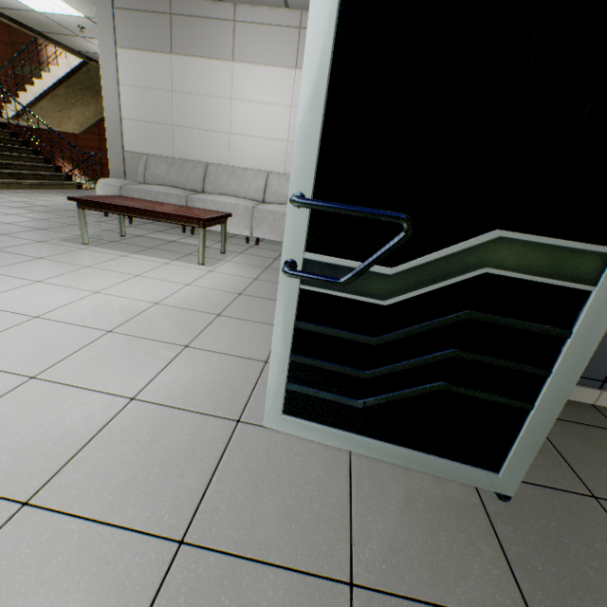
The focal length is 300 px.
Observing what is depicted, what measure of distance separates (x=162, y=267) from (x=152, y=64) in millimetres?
3990

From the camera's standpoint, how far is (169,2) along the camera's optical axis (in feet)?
15.0

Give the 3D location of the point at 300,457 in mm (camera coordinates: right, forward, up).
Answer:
(-13, 1218, -618)

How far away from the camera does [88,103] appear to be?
383 inches

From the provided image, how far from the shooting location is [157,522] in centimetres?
93

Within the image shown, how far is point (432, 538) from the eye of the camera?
3.27ft

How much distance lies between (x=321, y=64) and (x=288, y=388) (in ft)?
3.58

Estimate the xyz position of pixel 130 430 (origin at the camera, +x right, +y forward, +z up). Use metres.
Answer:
(-0.70, 1.23, -0.51)

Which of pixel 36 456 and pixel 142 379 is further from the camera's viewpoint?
pixel 142 379

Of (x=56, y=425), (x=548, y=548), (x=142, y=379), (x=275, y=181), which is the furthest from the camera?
(x=275, y=181)

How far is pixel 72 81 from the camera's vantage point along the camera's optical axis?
334 inches

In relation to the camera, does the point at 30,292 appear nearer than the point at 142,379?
No

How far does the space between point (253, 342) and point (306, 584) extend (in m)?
1.32

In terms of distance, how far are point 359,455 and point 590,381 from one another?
1630 mm

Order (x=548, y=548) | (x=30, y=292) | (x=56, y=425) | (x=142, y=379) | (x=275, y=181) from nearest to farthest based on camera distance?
(x=548, y=548) → (x=56, y=425) → (x=142, y=379) → (x=30, y=292) → (x=275, y=181)

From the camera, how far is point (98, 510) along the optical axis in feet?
3.07

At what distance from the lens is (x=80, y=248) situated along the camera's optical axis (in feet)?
11.1

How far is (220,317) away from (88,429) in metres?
1.17

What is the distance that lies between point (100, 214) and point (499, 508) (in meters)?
6.54

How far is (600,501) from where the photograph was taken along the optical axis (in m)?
1.22

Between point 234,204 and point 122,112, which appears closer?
point 234,204

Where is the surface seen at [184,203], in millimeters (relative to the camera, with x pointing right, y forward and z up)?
(-1841, 4695, 1548)

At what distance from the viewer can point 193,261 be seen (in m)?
3.54
